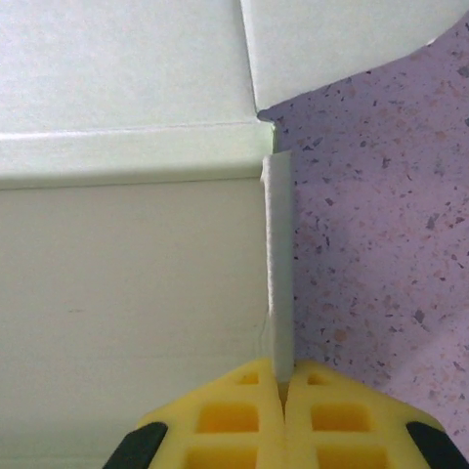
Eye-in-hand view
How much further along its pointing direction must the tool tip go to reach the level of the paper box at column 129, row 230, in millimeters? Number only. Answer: 46
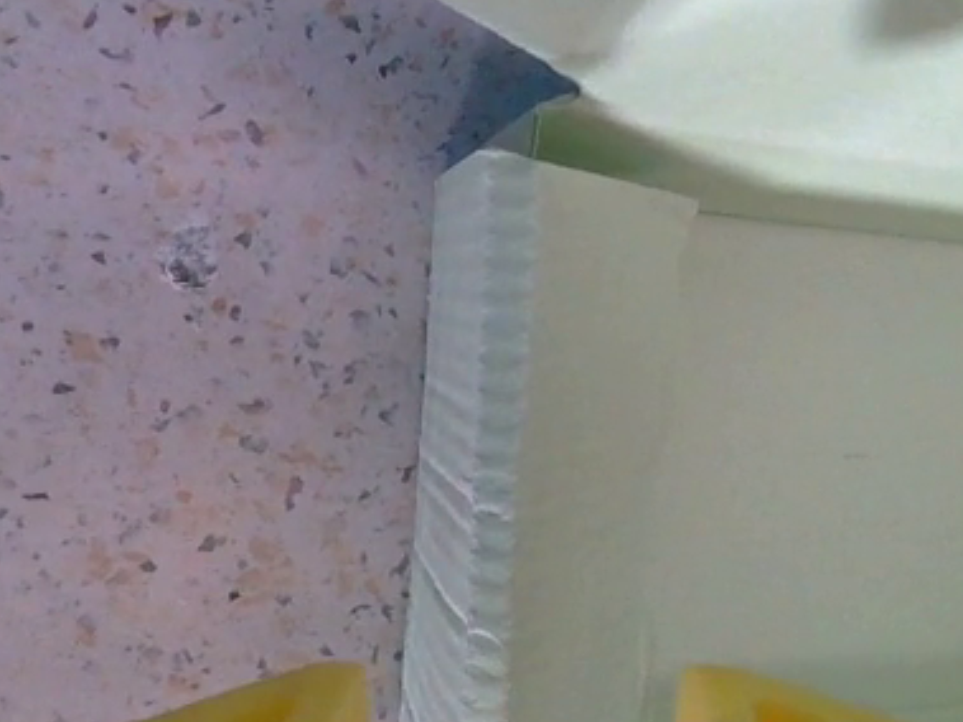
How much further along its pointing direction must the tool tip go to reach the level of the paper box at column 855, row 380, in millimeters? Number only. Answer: 89
